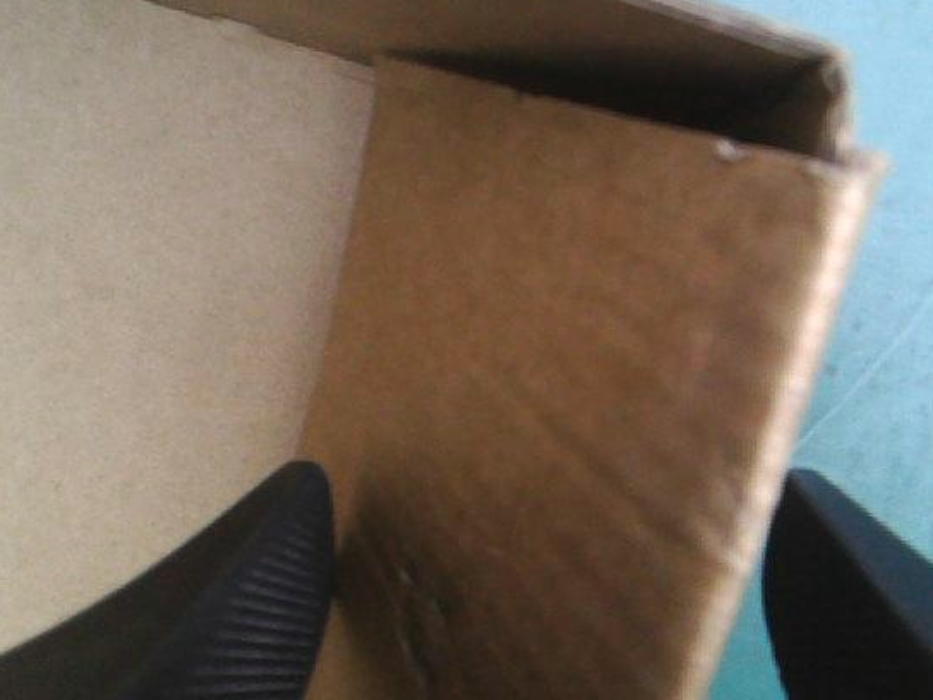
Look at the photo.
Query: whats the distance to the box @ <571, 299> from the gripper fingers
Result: about 5.0 cm
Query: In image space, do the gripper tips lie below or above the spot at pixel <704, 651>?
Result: above
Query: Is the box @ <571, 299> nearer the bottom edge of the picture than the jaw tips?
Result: no
